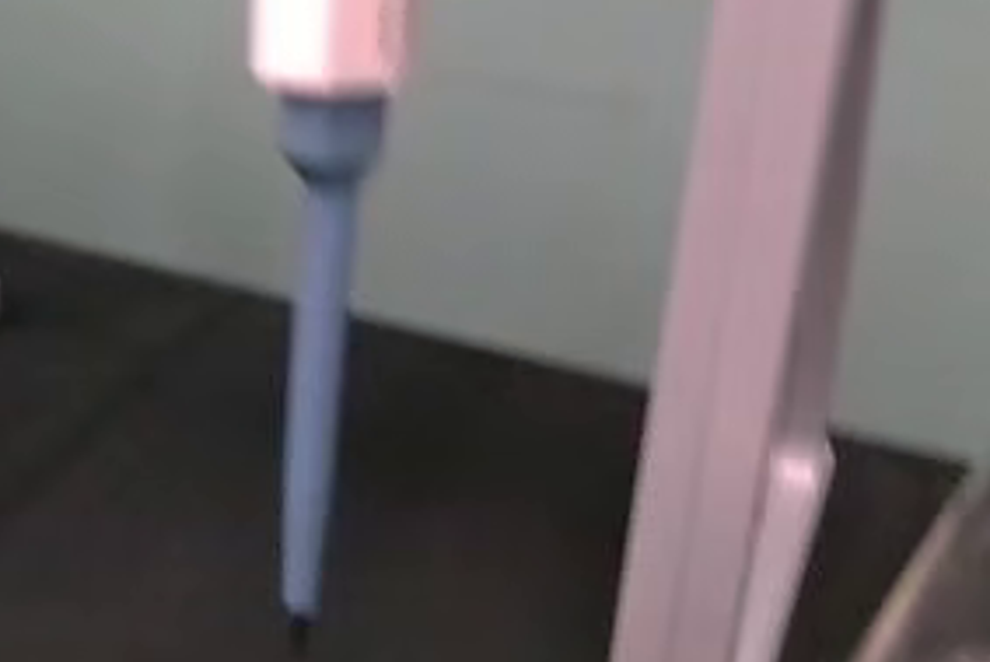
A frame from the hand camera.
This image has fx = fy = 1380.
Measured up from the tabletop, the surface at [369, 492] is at 0.0 centimetres.
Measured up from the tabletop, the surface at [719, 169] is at 15.6 centimetres.
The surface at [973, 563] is 8.1 centimetres above the tabletop.
